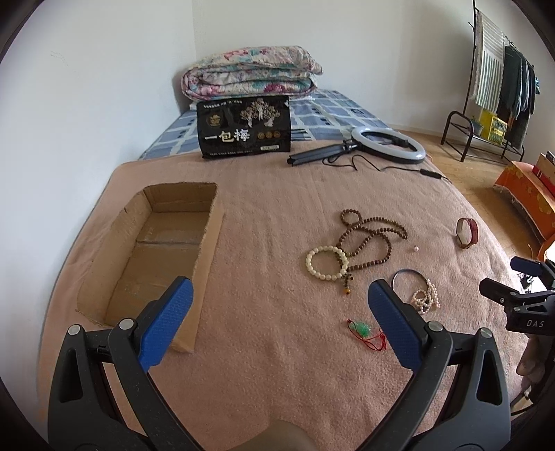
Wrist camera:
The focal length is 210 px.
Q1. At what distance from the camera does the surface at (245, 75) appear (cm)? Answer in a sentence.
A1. From the viewpoint of this photo, the surface at (245, 75) is 92 centimeters away.

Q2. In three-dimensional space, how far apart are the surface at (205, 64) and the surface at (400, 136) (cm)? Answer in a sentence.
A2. The segment joining the surface at (205, 64) and the surface at (400, 136) has a length of 94 centimeters.

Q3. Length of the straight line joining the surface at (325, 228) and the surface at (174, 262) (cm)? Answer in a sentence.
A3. Taking depth into account, the surface at (325, 228) and the surface at (174, 262) are 25 centimeters apart.

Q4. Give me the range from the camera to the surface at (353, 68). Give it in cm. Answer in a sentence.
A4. In this image, the depth of the surface at (353, 68) is roughly 128 centimeters.

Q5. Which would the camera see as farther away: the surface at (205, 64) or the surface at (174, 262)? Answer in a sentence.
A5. Of the surface at (205, 64) and the surface at (174, 262), the one farther from the camera is the surface at (205, 64).

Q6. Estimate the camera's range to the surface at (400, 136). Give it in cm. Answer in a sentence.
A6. The surface at (400, 136) sits 63 centimeters from the camera.

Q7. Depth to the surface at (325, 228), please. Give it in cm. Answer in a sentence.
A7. The distance between the camera and the surface at (325, 228) comes out to 35 centimeters.

